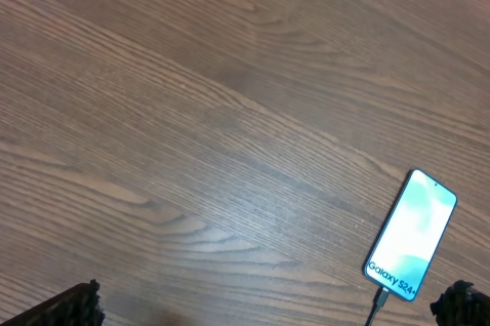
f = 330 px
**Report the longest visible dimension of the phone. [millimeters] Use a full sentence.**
Taking its longest dimension, the phone measures about 154 mm.

